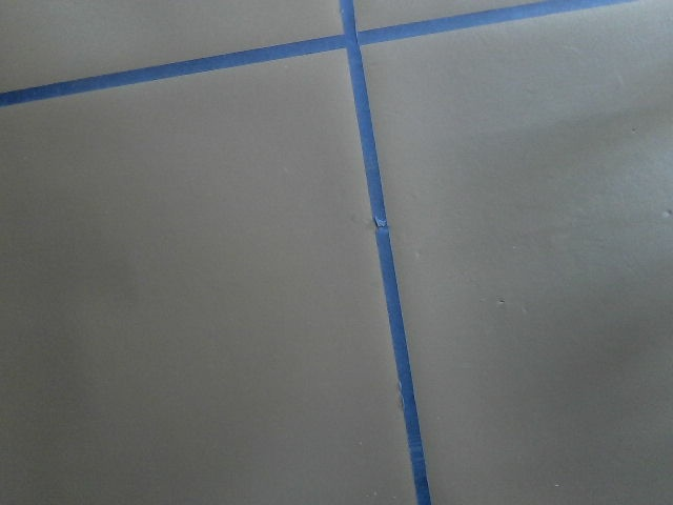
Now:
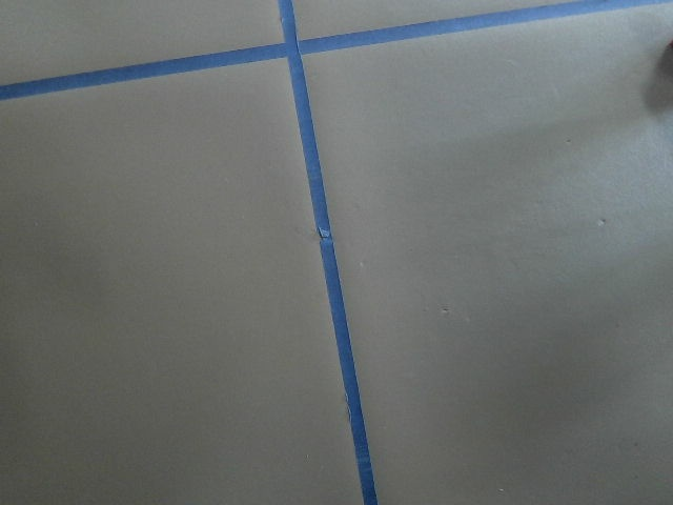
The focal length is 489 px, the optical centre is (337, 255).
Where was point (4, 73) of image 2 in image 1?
[77, 67]
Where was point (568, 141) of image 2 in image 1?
[633, 130]
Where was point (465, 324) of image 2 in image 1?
[522, 316]
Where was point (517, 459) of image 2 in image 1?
[574, 455]
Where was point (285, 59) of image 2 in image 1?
[344, 50]
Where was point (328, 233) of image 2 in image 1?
[384, 222]
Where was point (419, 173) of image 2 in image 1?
[476, 163]
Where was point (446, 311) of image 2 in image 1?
[502, 303]
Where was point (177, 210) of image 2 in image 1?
[237, 200]
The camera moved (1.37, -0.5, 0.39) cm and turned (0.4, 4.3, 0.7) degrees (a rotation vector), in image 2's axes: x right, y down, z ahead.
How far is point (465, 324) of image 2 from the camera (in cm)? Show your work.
Same point in image 1: (522, 316)
Lens distortion: small
With the camera's turn undone = (522, 316) rotated by (-0.4, -4.3, -0.7) degrees = (482, 316)
Shift in x = 482 - 465 = 17 px
Pixels from centre = 482 - 337 = 145 px
Depth = (focal length * move right - pixels from centre * move ahead) / shift = (489 * 1.37 - 145 * 0.39) / 17 = (669.93 - 56.55) / 17 = 613.38 / 17 = 36.1 cm
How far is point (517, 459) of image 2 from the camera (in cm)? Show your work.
Same point in image 1: (574, 455)
Lens distortion: small
With the camera's turn undone = (574, 455) rotated by (-0.4, -4.3, -0.7) degrees = (533, 450)
Shift in x = 533 - 517 = 16 px
Pixels from centre = 533 - 337 = 196 px
Depth = (focal length * move right - pixels from centre * move ahead) / shift = (489 * 1.37 - 196 * 0.39) / 16 = (669.93 - 76.44) / 16 = 593.49 / 16 = 37.1 cm
